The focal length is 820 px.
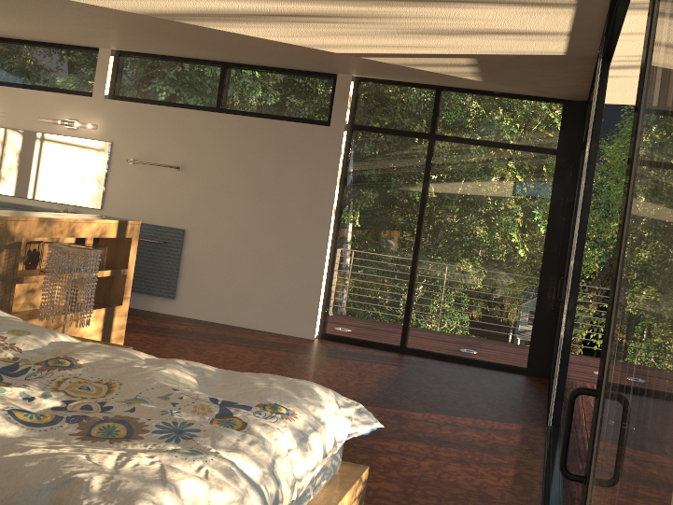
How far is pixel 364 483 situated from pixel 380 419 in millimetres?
1885

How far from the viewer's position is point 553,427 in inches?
213

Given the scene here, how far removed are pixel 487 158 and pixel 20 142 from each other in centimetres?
465

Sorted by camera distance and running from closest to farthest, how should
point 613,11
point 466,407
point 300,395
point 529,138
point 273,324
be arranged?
point 300,395, point 613,11, point 466,407, point 529,138, point 273,324

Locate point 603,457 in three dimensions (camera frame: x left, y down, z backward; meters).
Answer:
(-0.40, 0.31, -1.25)

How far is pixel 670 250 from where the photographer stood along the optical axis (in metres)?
0.81

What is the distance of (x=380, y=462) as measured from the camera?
4.25 m

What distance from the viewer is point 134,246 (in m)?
5.57

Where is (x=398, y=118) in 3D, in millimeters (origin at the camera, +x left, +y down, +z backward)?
(-572, -1248, -7584)

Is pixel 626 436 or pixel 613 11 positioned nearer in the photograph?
pixel 626 436

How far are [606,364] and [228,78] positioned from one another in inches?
276

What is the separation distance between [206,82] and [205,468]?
643 centimetres

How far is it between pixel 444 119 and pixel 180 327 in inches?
119

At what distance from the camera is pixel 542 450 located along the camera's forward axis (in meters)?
4.86

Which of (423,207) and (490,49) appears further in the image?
(423,207)

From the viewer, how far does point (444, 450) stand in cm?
461

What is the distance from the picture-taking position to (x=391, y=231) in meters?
7.62

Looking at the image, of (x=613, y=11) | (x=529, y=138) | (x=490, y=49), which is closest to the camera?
(x=613, y=11)

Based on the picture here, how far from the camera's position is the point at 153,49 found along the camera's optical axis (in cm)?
750

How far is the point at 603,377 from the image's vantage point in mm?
1414

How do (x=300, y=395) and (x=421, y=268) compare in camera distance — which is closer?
(x=300, y=395)

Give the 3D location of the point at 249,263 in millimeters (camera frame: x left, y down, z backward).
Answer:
(812, 101, -7876)

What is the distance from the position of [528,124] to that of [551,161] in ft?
1.27
